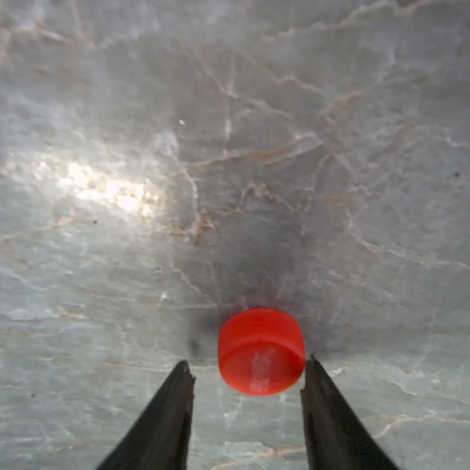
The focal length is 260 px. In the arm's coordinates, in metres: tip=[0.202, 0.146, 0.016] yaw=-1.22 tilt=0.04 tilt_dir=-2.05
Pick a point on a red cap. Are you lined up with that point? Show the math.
Red cap: pixel (261, 341)
Where the gripper would land: (247, 378)
Gap right in the picture ≈ 0.003 m
Gap up in the picture ≈ 0.026 m
Picture right, in the arm's axes = (cos(yaw), sin(yaw)) = (cos(-1.22), sin(-1.22)) = (0.344, -0.939)
Picture up, in the arm's axes = (-sin(yaw), cos(yaw)) = (0.939, 0.344)
Move = gap right × picture right + gap up × picture up = 0.003 × (0.344, -0.939) + 0.026 × (0.939, 0.344) = (0.025, 0.006) m
Goal = tip + move = (0.202, 0.146) + (0.025, 0.006) = (0.227, 0.152) m
Distance to move = √(0.025² + 0.006²) = 0.026 m
Lined up (within 0.02 m)? 0.026 ≥ 0.02, so no
